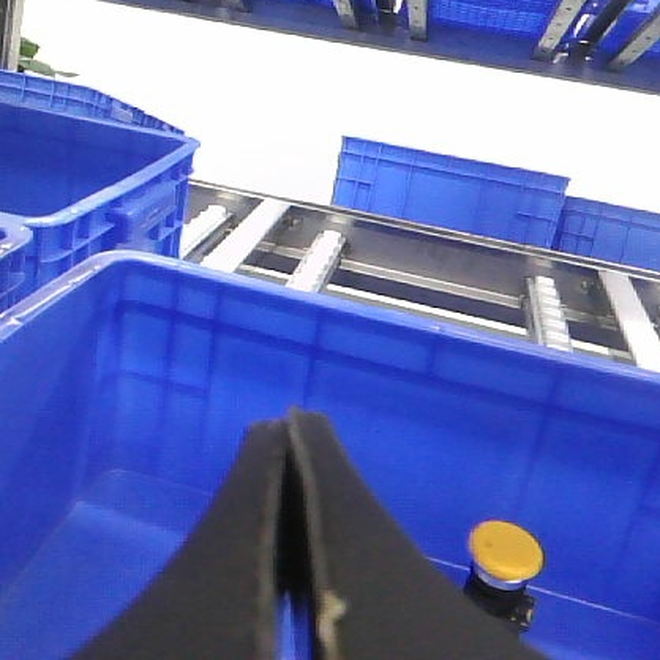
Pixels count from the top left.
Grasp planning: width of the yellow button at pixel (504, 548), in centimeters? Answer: Around 3.7 centimeters
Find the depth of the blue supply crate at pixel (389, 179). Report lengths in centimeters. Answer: Around 150.6 centimeters
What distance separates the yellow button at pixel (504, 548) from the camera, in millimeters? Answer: Around 408 millimeters
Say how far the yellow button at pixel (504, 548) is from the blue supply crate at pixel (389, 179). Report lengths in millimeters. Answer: Around 1146 millimeters
